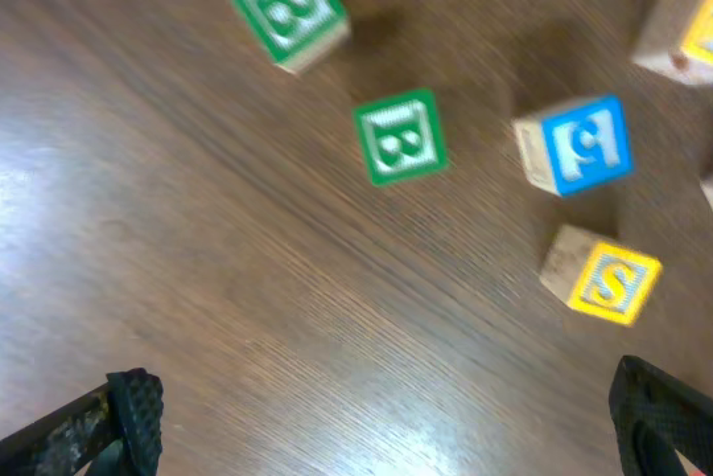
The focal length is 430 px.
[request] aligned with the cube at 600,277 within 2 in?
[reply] no
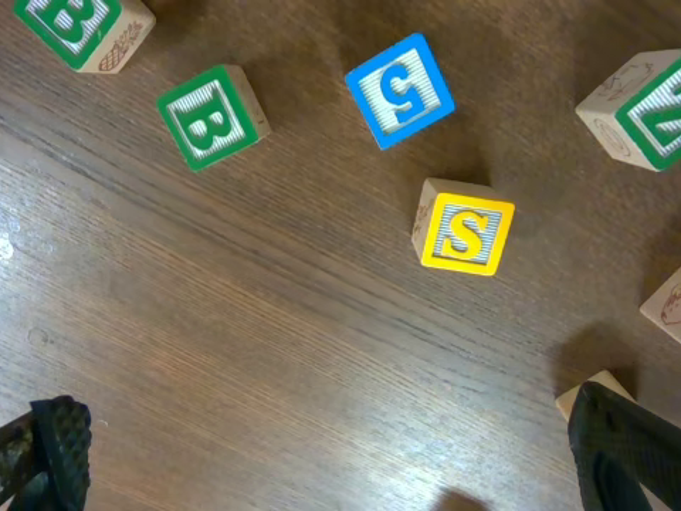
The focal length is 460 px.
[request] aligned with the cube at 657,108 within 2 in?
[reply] no
